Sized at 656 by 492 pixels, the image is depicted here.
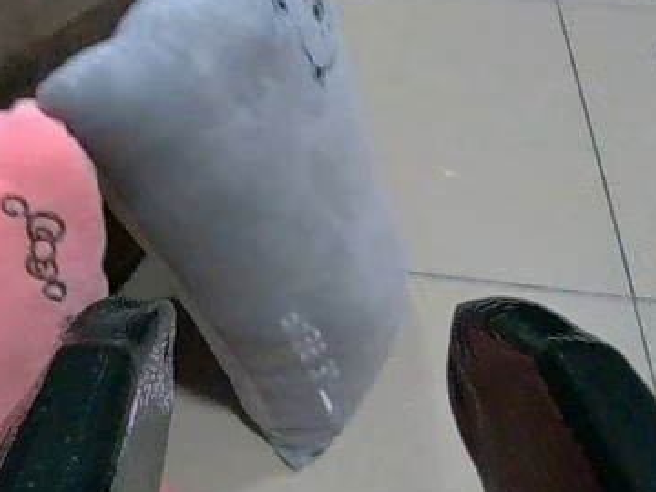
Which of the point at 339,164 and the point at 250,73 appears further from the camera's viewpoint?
the point at 339,164

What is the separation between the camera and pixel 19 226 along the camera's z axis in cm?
35.3

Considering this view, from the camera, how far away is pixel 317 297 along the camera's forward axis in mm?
529

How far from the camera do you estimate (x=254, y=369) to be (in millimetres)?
542

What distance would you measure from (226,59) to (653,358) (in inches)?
20.16

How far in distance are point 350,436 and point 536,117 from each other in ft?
1.631

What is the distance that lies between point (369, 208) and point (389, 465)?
21.6 cm

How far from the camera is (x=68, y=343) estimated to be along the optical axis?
0.241 feet

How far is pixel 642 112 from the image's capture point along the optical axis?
0.960 m

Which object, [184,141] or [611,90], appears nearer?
[184,141]

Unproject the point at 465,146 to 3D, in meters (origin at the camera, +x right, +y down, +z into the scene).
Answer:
(0.157, -0.115, 0.889)

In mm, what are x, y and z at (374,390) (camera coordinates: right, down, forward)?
(39, 127, 658)

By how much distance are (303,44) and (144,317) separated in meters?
0.421

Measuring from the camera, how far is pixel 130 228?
1.492 feet

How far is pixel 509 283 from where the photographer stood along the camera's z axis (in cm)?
76.2

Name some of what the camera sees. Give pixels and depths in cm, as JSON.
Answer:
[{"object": "grey pillow", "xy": [237, 159], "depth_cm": 44.2}]

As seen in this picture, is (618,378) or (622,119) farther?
(622,119)

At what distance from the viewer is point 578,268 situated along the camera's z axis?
0.787 m
